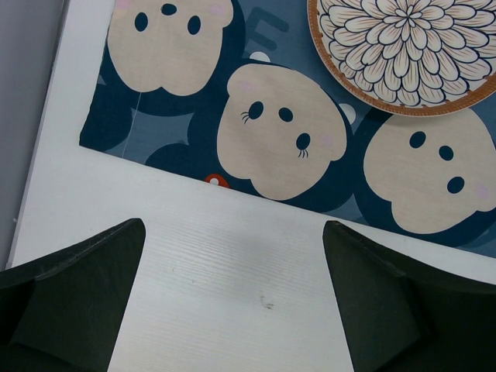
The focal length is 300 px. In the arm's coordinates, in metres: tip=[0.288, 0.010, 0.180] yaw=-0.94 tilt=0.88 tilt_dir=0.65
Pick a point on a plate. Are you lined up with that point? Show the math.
Plate: at (412, 57)
Where the gripper would land if it went straight down: (242, 207)
Error right in the image ≈ 0.166 m
Error up in the image ≈ 0.150 m
Image right, in the arm's axes = (cos(yaw), sin(yaw)) = (cos(-0.94), sin(-0.94)) = (0.590, -0.808)
Image up, in the arm's axes = (-sin(yaw), cos(yaw)) = (0.808, 0.590)
Move = error right × image right + error up × image up = 0.166 × (0.590, -0.808) + 0.150 × (0.808, 0.590) = (0.219, -0.046) m
Target = tip + move = (0.288, 0.010) + (0.219, -0.046) = (0.507, -0.036) m
Distance to move = √(0.219² + (-0.046)²) = 0.224 m
Lined up (within 0.02 m)? 0.224 ≥ 0.02, so no
